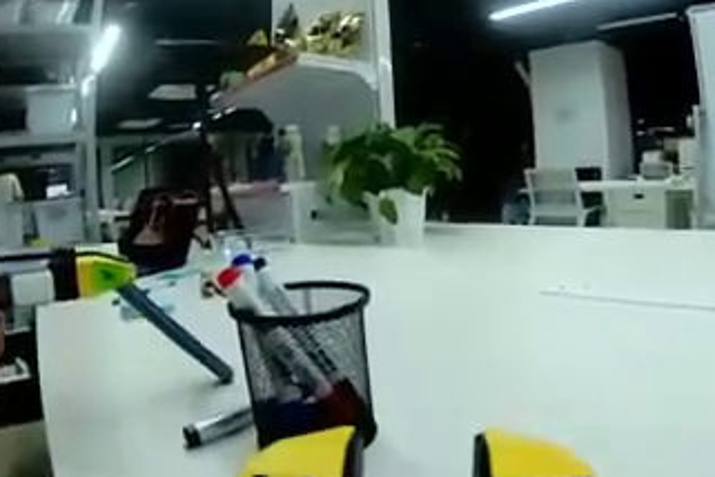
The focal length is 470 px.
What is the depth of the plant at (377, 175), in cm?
121.5
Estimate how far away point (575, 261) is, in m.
0.796
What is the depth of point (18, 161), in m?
2.080
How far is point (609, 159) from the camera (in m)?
5.755
